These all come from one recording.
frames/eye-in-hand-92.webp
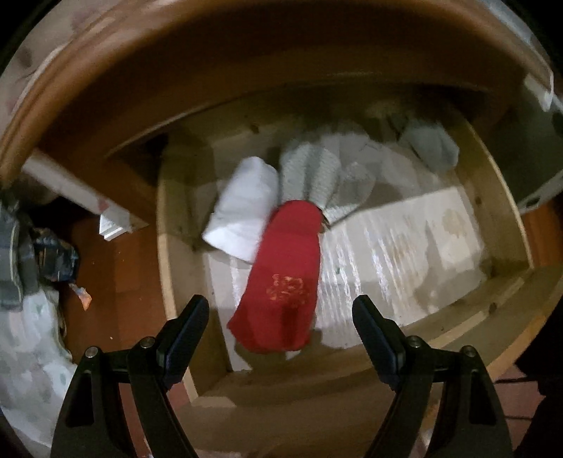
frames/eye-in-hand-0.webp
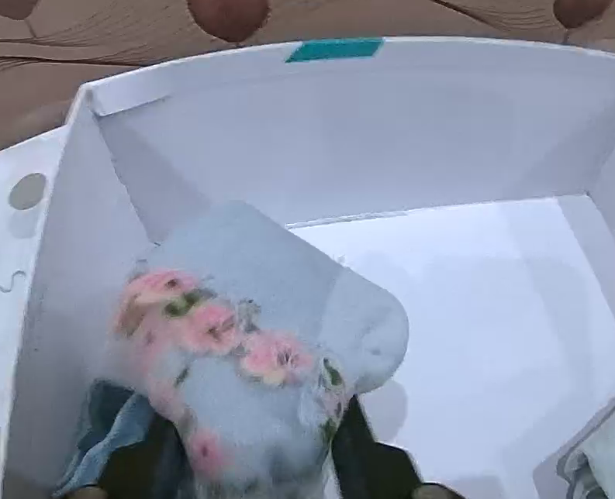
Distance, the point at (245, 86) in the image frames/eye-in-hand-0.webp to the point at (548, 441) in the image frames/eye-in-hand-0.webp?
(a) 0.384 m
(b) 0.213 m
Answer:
b
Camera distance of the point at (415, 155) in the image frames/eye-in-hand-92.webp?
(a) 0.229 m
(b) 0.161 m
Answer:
a
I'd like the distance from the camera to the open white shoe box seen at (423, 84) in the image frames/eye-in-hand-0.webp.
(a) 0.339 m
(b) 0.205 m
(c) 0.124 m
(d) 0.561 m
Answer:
b
